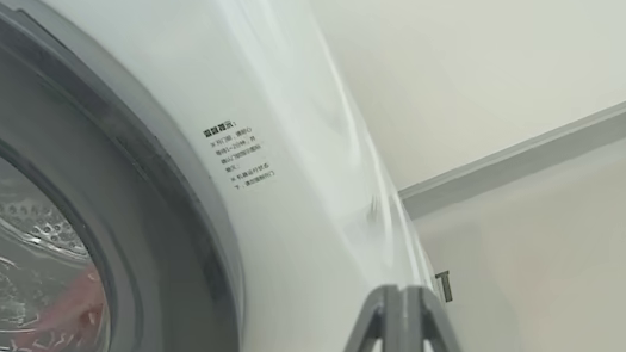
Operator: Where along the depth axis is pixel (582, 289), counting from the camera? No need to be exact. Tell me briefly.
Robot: Close to 690 millimeters.
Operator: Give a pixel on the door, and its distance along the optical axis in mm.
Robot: (191, 216), 327 millimeters
